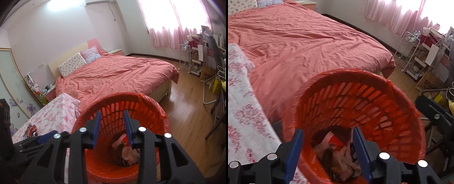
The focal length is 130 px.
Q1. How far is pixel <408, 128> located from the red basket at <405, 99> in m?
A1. 0.071 meters

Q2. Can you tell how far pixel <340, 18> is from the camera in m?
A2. 2.639 meters

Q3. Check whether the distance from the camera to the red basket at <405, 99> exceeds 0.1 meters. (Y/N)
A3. Y

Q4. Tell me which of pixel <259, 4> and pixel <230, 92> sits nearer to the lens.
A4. Pixel <230, 92>

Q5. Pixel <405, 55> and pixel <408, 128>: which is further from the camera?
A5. Pixel <405, 55>

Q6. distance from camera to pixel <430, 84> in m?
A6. 1.521 meters

